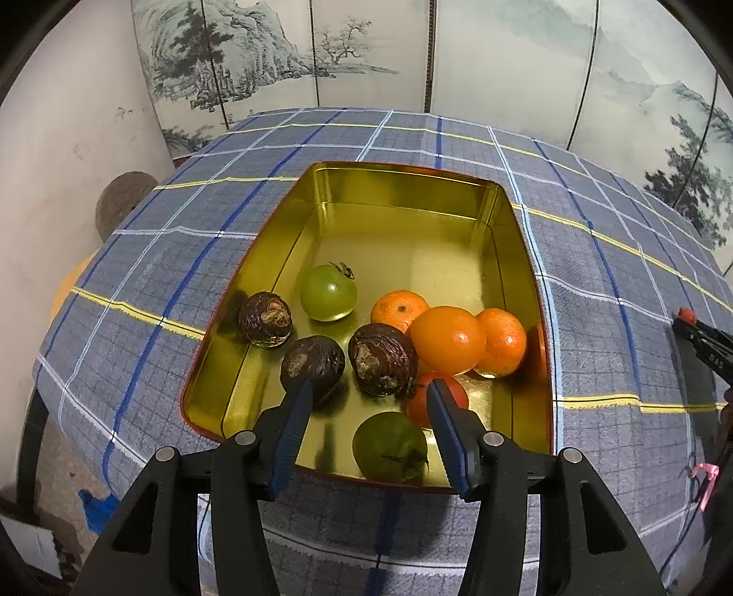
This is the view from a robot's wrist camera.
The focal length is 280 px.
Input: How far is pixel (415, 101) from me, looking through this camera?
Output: 28 inches or so.
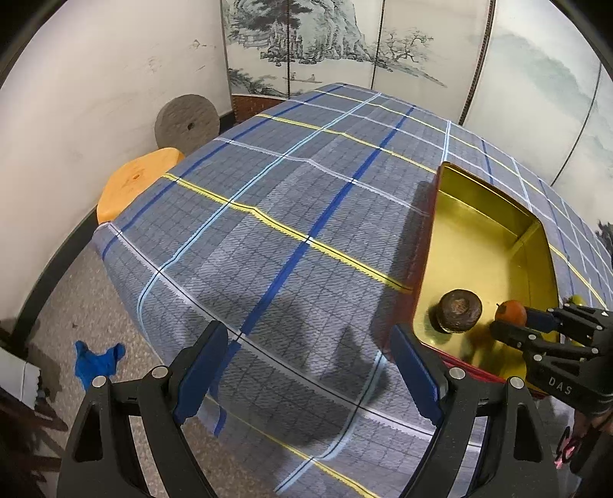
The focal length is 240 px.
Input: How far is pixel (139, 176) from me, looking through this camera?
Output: 21 inches or so.
